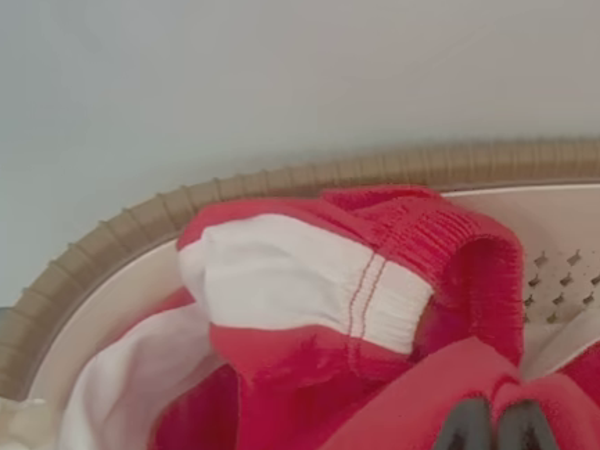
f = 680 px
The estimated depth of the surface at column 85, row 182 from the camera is 23 centimetres.
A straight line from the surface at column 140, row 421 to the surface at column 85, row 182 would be 7 centimetres long.
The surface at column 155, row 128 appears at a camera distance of 20 centimetres.
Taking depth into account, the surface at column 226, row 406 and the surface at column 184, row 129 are 8 centimetres apart.
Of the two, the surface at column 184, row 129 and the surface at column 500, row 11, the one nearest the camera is the surface at column 500, row 11.
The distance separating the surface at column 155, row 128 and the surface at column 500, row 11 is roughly 10 centimetres.
